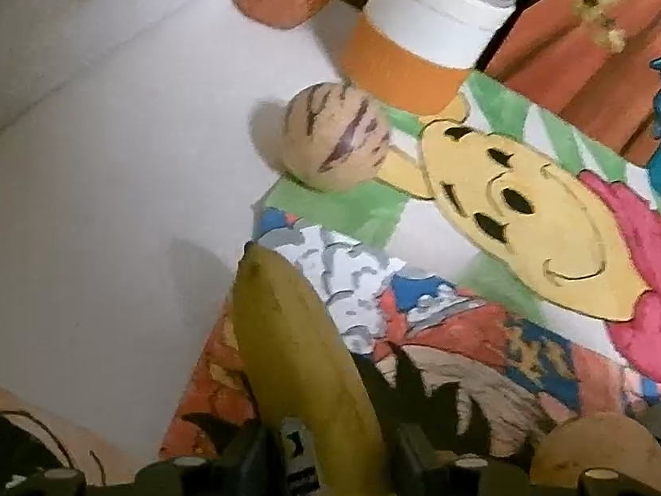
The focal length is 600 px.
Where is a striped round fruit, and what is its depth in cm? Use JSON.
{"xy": [335, 127], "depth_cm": 25.1}
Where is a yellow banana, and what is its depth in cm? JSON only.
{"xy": [309, 390], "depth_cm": 14.8}
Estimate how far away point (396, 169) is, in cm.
32.2
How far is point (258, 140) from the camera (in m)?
0.287
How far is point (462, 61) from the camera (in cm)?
33.7
